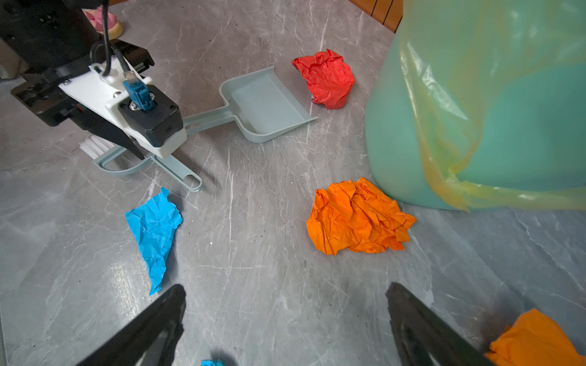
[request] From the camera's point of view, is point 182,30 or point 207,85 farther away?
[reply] point 182,30
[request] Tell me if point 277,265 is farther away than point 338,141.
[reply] nope
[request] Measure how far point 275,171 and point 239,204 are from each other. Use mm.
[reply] 64 millimeters
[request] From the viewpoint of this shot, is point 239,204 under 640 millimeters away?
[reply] yep
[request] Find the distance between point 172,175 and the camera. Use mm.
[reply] 264 millimeters
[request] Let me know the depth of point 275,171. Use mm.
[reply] 288 millimeters
